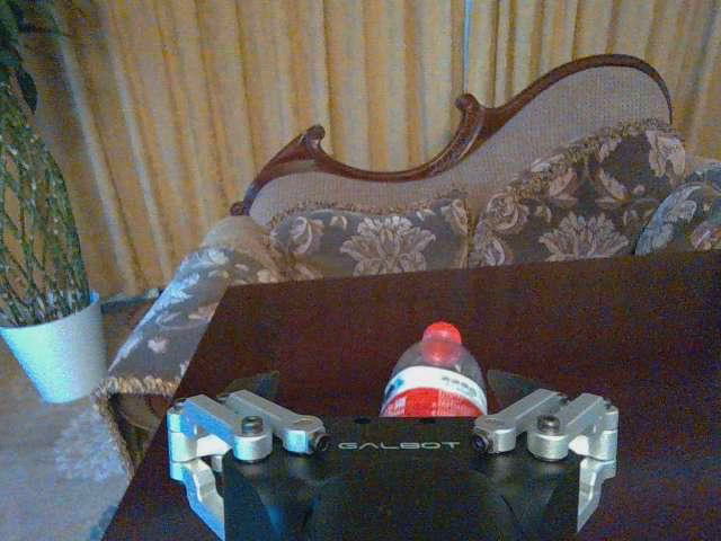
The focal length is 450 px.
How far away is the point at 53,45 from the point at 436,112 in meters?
1.69

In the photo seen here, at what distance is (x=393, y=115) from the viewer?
211.0 centimetres

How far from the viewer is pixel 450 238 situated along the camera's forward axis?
150.9 centimetres

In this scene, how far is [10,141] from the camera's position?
1393 mm

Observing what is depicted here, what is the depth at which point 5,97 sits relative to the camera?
137.5 cm

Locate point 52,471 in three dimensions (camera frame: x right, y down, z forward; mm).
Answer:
(-974, 613, 1378)

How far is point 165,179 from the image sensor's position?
84.13 inches

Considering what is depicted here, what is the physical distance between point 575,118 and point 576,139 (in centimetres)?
13.9

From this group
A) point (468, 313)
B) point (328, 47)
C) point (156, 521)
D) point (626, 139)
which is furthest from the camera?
point (328, 47)

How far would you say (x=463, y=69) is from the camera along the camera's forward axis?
2.04 meters

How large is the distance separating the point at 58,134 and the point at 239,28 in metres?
0.95

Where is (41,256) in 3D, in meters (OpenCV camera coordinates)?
(-1.133, -0.069, 1.548)

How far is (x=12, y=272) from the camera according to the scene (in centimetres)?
156.2

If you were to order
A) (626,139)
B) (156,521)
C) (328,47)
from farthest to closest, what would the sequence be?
(328,47)
(626,139)
(156,521)

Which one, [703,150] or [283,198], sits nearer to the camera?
[283,198]

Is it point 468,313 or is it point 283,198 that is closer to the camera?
point 468,313

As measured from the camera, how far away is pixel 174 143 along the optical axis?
6.818 ft

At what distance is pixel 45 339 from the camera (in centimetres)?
155.4

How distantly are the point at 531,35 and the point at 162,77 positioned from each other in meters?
1.69

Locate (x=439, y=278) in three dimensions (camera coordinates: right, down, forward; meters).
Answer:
(0.094, 0.003, 0.540)

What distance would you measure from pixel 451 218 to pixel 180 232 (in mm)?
1426

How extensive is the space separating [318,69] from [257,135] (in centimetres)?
41.3

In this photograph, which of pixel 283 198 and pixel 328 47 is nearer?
pixel 283 198
